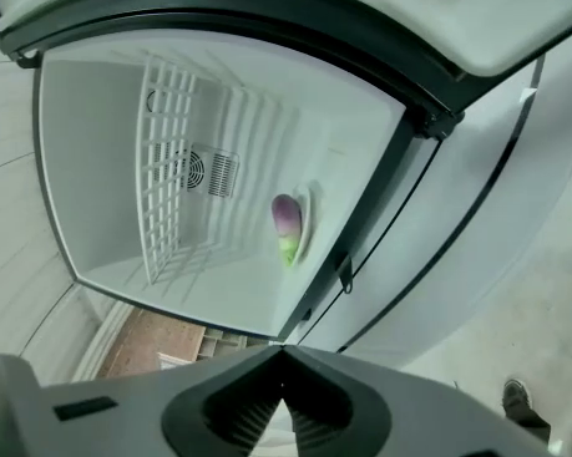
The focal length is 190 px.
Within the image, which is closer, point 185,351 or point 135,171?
point 135,171

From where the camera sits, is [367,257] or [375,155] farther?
[367,257]

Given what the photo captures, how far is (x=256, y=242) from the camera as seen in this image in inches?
17.50

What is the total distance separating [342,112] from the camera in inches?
9.38

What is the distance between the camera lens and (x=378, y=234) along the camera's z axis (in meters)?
0.21

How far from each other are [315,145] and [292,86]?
0.471 feet

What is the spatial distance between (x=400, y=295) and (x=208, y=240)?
41.1cm

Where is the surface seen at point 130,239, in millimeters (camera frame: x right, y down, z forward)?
(-345, 14, 348)

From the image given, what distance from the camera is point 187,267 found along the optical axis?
358 mm

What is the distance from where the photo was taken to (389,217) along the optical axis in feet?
0.65

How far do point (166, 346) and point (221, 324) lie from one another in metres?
2.83

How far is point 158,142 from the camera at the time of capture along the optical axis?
0.22 m

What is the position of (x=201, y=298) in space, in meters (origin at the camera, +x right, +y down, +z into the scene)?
(-0.156, 0.124, 0.309)

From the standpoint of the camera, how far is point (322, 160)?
1.068 feet

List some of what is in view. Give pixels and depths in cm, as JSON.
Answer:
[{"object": "eggplant", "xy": [287, 218], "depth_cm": 28.6}]

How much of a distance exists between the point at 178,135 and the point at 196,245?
246mm

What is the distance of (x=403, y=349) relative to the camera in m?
0.13

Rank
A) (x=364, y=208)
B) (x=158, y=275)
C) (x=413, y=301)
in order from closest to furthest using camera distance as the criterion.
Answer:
(x=413, y=301), (x=364, y=208), (x=158, y=275)
